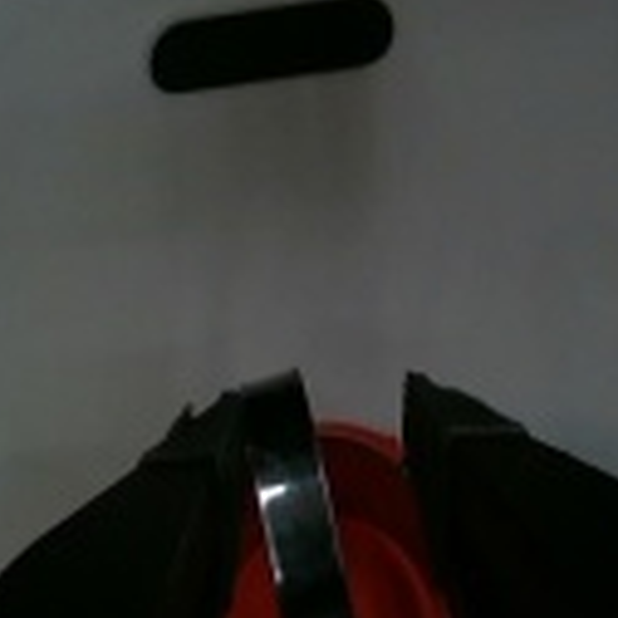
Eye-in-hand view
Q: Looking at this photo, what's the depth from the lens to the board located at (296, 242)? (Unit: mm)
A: From where the picture was taken, the board located at (296, 242) is about 248 millimeters away.
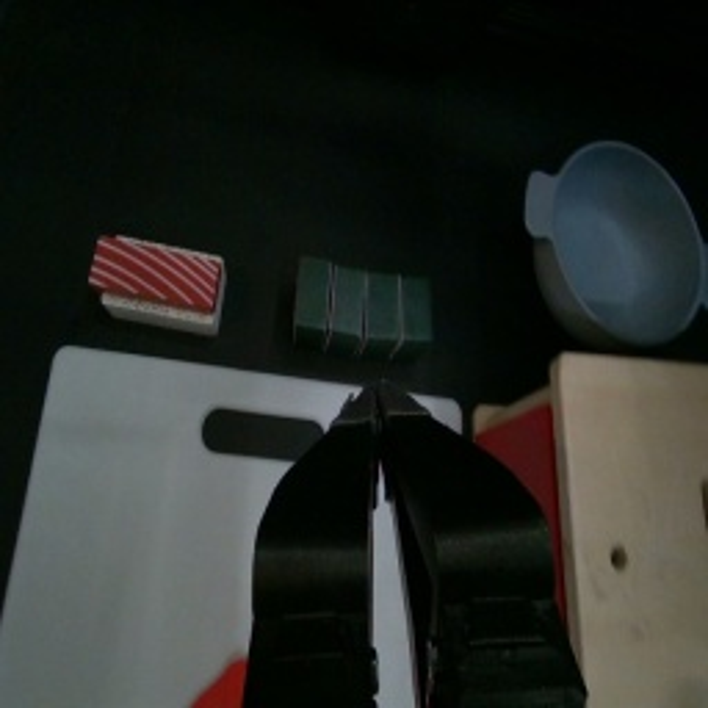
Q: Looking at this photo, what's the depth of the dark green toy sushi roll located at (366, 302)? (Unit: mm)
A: From where the picture was taken, the dark green toy sushi roll located at (366, 302) is about 280 millimeters away.
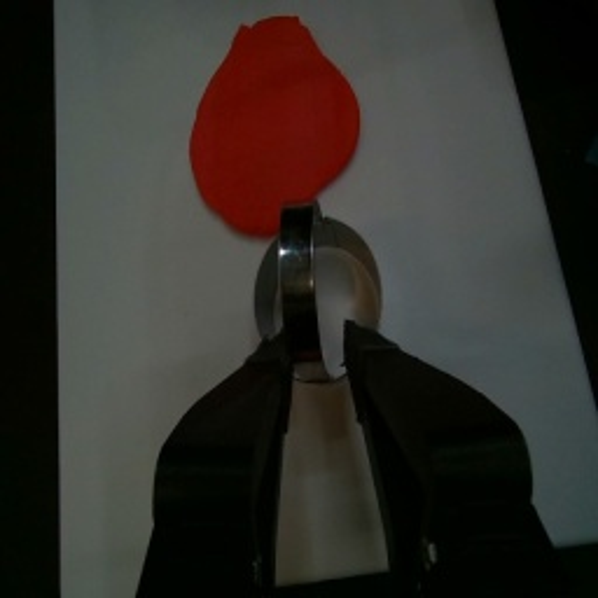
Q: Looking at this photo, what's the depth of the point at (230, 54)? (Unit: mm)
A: From where the picture was taken, the point at (230, 54) is about 223 millimeters away.
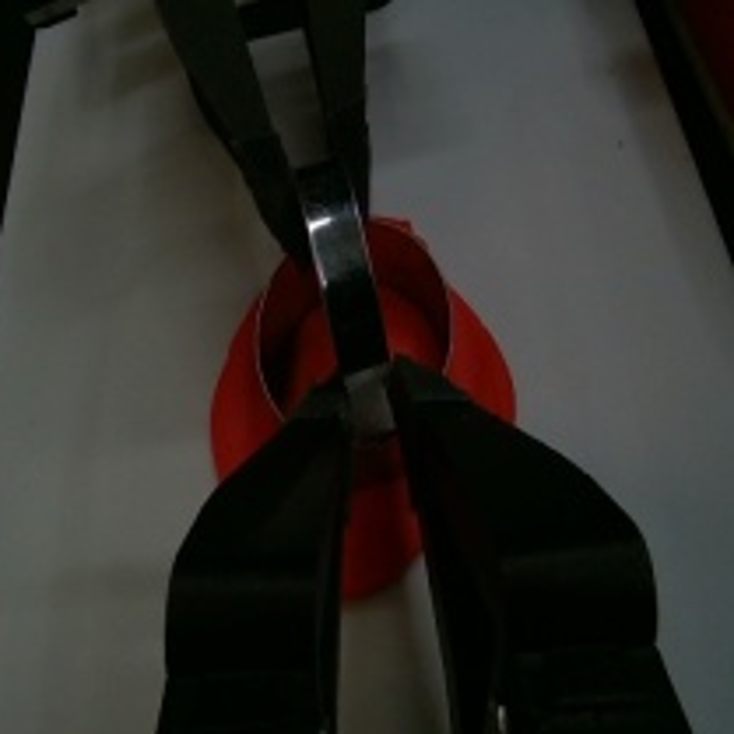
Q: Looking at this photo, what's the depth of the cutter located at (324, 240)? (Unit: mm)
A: From where the picture was taken, the cutter located at (324, 240) is about 134 millimeters away.
